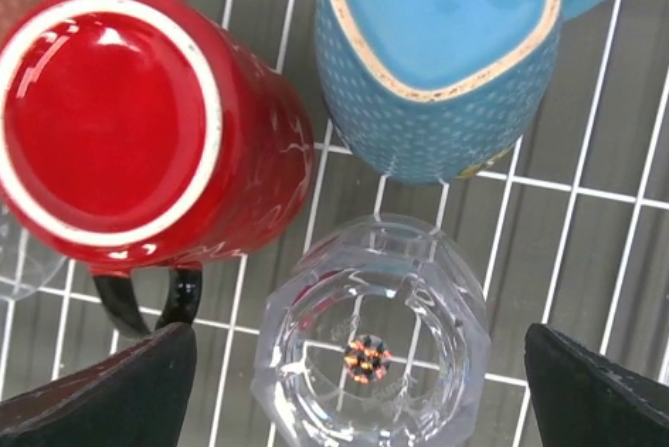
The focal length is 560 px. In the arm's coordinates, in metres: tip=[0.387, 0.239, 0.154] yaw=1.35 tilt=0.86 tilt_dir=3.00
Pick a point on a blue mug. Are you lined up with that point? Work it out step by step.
Blue mug: at (444, 10)
Spot straight below the gripper: (385, 295)
Gap right in the image ≈ 0.022 m
Gap up in the image ≈ 0.078 m
Image right, in the arm's axes = (cos(yaw), sin(yaw)) = (cos(1.35), sin(1.35)) = (0.219, 0.976)
Image up, in the arm's axes = (-sin(yaw), cos(yaw)) = (-0.976, 0.219)
Move = gap right × image right + gap up × image up = 0.022 × (0.219, 0.976) + 0.078 × (-0.976, 0.219) = (-0.071, 0.039) m
Target = tip + move = (0.387, 0.239) + (-0.071, 0.039) = (0.316, 0.278) m
Distance to move = √((-0.071)² + 0.039²) = 0.081 m
Lined up (within 0.02 m)? 0.081 ≥ 0.02, so no
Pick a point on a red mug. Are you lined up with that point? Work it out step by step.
Red mug: at (143, 142)
Spot straight below the gripper: (385, 295)
Gap right in the image ≈ -0.061 m
Gap up in the image ≈ 0.053 m
Image right, in the arm's axes = (cos(yaw), sin(yaw)) = (cos(1.35), sin(1.35)) = (0.219, 0.976)
Image up, in the arm's axes = (-sin(yaw), cos(yaw)) = (-0.976, 0.219)
Move = gap right × image right + gap up × image up = -0.061 × (0.219, 0.976) + 0.053 × (-0.976, 0.219) = (-0.065, -0.048) m
Target = tip + move = (0.387, 0.239) + (-0.065, -0.048) = (0.322, 0.191) m
Distance to move = √((-0.065)² + (-0.048)²) = 0.081 m
Lined up (within 0.02 m)? 0.081 ≥ 0.02, so no
